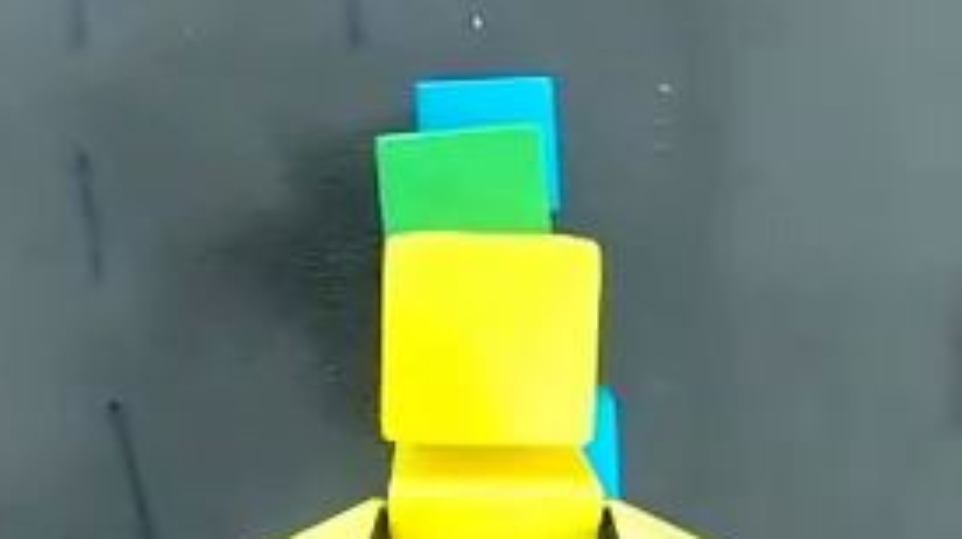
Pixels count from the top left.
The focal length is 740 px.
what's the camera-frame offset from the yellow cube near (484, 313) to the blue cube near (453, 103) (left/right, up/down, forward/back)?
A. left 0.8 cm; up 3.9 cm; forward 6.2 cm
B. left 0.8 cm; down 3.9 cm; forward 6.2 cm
A
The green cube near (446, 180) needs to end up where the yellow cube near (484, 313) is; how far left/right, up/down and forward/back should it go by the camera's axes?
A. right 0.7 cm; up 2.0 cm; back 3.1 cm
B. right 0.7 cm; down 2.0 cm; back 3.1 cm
B
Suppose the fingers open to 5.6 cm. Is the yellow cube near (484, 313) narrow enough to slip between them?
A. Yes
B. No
A
